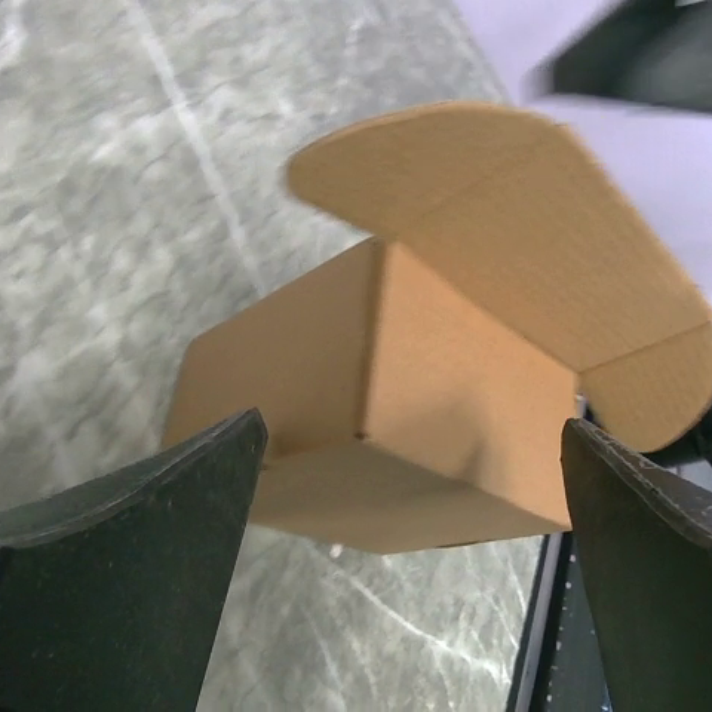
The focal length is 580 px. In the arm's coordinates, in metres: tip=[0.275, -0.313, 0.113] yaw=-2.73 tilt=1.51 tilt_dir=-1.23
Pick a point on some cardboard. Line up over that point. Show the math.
Cardboard: at (413, 371)
Where the gripper would land: (409, 428)
Error right in the image ≈ -0.004 m
Error up in the image ≈ 0.014 m
Image right, in the arm's axes = (cos(yaw), sin(yaw)) = (cos(-2.73), sin(-2.73)) = (-0.916, -0.400)
Image up, in the arm's axes = (-sin(yaw), cos(yaw)) = (0.400, -0.916)
Move = error right * image right + error up * image up = -0.004 * (-0.916, -0.400) + 0.014 * (0.400, -0.916) = (0.009, -0.011) m
Target = tip + move = (0.275, -0.313) + (0.009, -0.011) = (0.284, -0.324) m
Distance to move = sqrt(0.009^2 + (-0.011)^2) = 0.014 m
Already lined up (within 0.02 m)? 0.014 < 0.02, so yes
